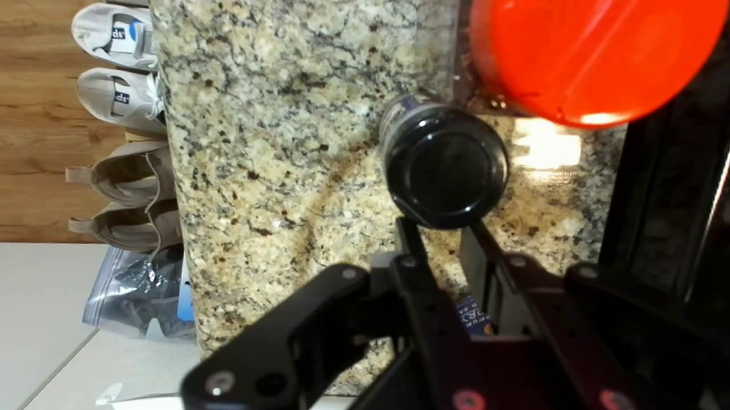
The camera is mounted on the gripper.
Input: between the surface at (218, 361) and the black cap at (447, 168) which is further from camera
Output: the black cap at (447, 168)
Input: What's the range from the camera to the surface at (368, 95)?
Output: 24.5 cm
Input: How far off is the surface at (164, 277) from whoever took this picture?
Output: 62.5 cm
